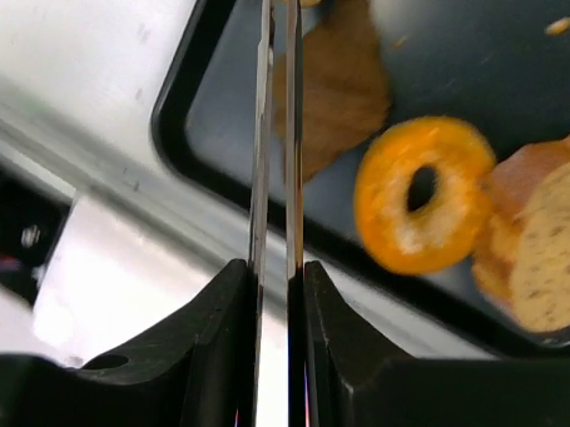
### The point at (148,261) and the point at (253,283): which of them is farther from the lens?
point at (148,261)

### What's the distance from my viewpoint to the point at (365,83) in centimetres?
29.7

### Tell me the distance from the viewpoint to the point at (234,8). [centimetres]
30.6

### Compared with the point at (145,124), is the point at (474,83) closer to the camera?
Yes.

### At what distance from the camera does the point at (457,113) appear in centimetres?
30.0

